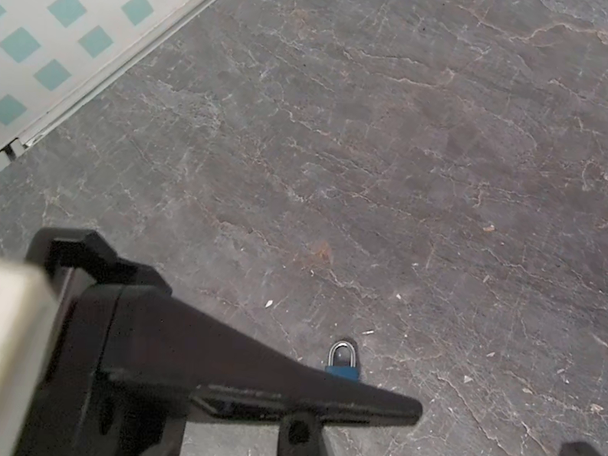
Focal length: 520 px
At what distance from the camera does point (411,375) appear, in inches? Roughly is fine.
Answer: 15
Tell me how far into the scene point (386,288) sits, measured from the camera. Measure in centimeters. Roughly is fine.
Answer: 41
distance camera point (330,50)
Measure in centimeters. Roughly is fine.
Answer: 51
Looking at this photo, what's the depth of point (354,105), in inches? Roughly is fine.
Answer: 19
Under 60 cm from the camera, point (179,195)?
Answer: yes
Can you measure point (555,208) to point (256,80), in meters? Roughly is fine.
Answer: 0.31
